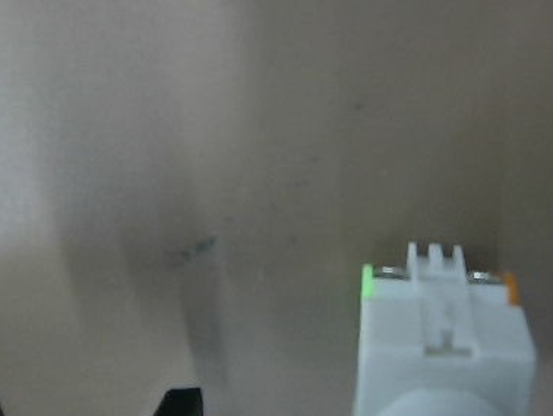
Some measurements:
The straight-line distance between the surface at column 13, row 334 and the button at column 444, row 381 is 10 centimetres.
For the surface at column 266, row 334 versus the button at column 444, row 381, the deeper object is the surface at column 266, row 334.
Looking at the surface at column 13, row 334 and the surface at column 325, row 134, what sits nearer the lens is the surface at column 325, row 134.
Measured from the camera, the surface at column 543, row 364 is 15 centimetres away.
From the viewpoint of this photo, the surface at column 2, row 320 is 17 centimetres away.
From where the picture was taken, the surface at column 549, row 380 is about 15 centimetres away.
The surface at column 94, row 129 appears at a camera distance of 14 centimetres.
